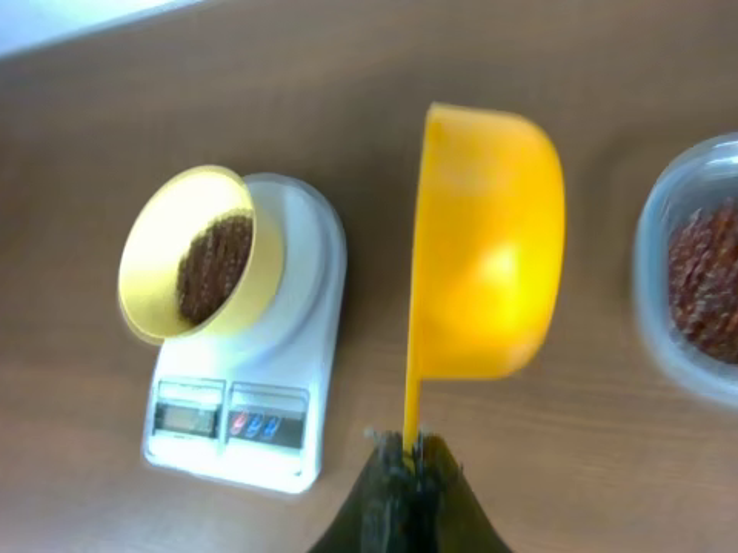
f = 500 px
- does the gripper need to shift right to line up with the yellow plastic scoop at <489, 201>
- Yes
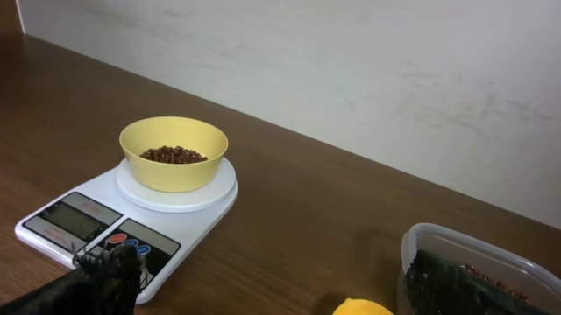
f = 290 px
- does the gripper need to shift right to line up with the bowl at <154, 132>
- No
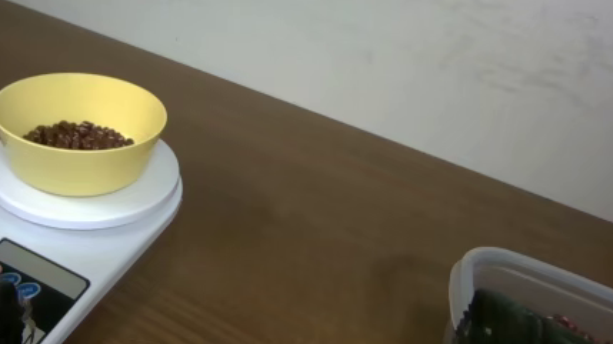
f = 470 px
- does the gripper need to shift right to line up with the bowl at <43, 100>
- No
